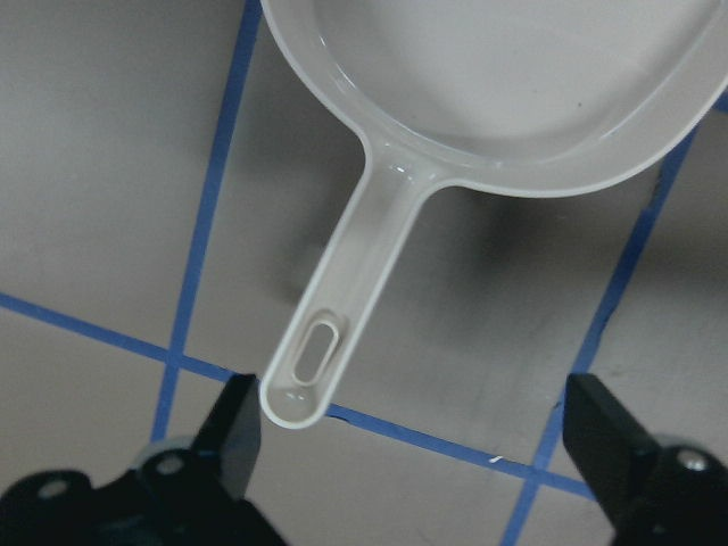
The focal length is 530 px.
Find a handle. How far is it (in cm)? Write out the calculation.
Pixel: (370, 230)
Opposite edges: (287, 427), (413, 153)
Size in pixels = √((413 − 287)² + (427 − 153)²) = 302 px
Real size ≈ 16.0 cm
Depth = focal length × real size / size in pixels = 530 × 16.0 / 302 = 28.1 cm
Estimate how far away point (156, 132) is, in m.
0.31
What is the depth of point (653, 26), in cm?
25.6
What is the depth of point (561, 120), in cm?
27.3
